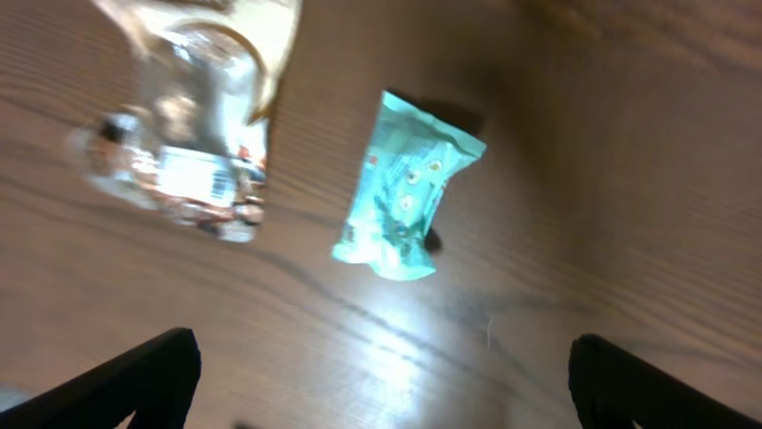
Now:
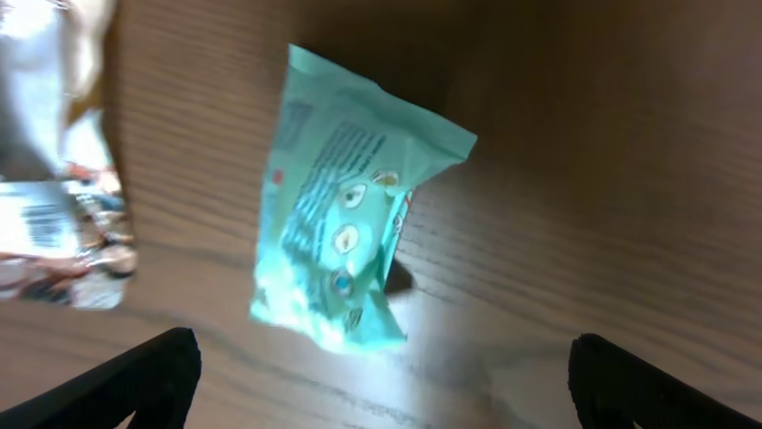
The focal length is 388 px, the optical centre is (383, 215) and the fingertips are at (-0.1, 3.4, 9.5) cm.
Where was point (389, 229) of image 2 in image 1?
[429, 204]
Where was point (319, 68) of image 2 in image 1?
[400, 105]
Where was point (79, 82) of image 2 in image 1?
[259, 102]
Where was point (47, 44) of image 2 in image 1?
[246, 79]
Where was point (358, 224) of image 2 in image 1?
[414, 196]
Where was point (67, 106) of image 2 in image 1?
[249, 115]
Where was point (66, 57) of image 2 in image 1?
[256, 87]
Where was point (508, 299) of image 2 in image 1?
[502, 261]
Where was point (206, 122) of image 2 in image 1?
[326, 132]
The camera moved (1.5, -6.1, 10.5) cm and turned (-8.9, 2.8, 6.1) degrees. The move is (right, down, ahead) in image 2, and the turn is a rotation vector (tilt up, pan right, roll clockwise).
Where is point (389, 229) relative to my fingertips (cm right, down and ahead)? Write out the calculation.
In image 1: (429, 204)
Lens distortion: small
Corrected for the turn = (429, 204) rotated by (8.9, -2.8, -6.1) degrees = (406, 139)
Shift in y = 139 - 229 = -90 px
Pixels from centre = 139 - 215 = -76 px
Depth = (focal length * move down - pixels from centre * move ahead) / shift = (388 * (-6.1) - (-76) * 10.5) / (-90) = (-2366.8 - (-798)) / (-90) = -1568.8 / (-90) = 17.4 cm
Right of the camera = (x - centre x) * depth / focal length = (389 - 383) * 17.4 / 388 = 0.3 cm
Down from the camera = (y - centre y) * depth / focal length = (229 - 215) * 17.4 / 388 = 0.6 cm
Offset = (right, down, depth) - fingertips = (0.3, 0.6, 17.4) - (-0.1, 3.4, 9.5) = (0.4, -2.8, 7.9) cm
Would closing now pinch that exact spot? no
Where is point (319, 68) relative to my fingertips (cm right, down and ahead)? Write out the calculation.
In image 1: (400, 105)
Lens distortion: small
Corrected for the turn = (400, 105) rotated by (8.9, -2.8, -6.1) degrees = (366, 36)
Shift in x = 366 - 319 = 47 px
Pixels from centre = 366 - 383 = -17 px
Depth = (focal length * move right - pixels from centre * move ahead) / shift = (388 * 1.5 - (-17) * 10.5) / 47 = (582 - (-178.5)) / 47 = 760.5 / 47 = 16.2 cm
Right of the camera = (x - centre x) * depth / focal length = (319 - 383) * 16.2 / 388 = -2.7 cm
Down from the camera = (y - centre y) * depth / focal length = (68 - 215) * 16.2 / 388 = -6.1 cm
Offset = (right, down, depth) - fingertips = (-2.7, -6.1, 16.2) - (-0.1, 3.4, 9.5) = (-2.6, -9.5, 6.7) cm
Would closing now pinch that exact spot? no
